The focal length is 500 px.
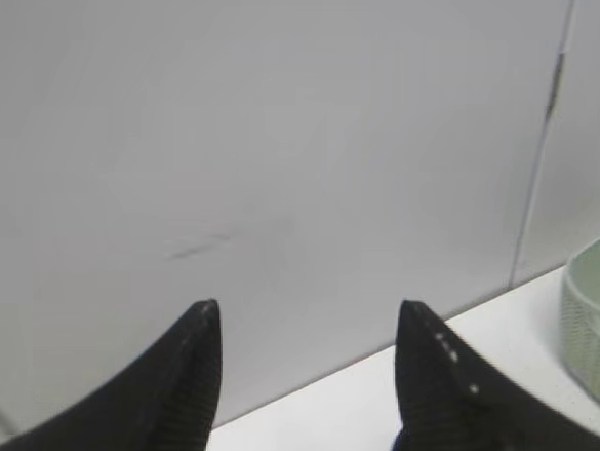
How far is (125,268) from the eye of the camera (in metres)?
0.266

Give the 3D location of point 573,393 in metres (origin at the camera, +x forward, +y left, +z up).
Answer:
(0.386, -0.203, -0.124)

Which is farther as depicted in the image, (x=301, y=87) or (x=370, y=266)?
(x=370, y=266)

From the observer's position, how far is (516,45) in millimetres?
312

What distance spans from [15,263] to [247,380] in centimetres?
18.7

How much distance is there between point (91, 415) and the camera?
74mm

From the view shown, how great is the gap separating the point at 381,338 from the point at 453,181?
0.482ft

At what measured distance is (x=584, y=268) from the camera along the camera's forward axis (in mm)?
383

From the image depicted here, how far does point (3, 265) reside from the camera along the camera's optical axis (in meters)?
0.235

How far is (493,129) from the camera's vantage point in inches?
13.55

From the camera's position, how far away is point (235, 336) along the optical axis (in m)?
0.336

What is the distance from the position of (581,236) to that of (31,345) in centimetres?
46.7

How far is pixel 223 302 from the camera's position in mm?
313

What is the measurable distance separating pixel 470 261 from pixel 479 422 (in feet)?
1.204

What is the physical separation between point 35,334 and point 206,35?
0.574 ft

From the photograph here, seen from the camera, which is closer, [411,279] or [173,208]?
[173,208]

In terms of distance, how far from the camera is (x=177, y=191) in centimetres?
25.5

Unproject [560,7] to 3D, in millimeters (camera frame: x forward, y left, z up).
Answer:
(313, -162, 136)

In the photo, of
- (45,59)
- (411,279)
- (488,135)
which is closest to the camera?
(45,59)

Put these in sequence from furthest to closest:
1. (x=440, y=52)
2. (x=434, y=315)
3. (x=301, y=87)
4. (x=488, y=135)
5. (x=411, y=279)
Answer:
(x=411, y=279) > (x=488, y=135) > (x=440, y=52) > (x=301, y=87) > (x=434, y=315)

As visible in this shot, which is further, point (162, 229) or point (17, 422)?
point (17, 422)

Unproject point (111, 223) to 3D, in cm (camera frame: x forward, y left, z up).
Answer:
(24.8, 9.2, 0.1)

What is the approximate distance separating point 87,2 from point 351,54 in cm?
12.8
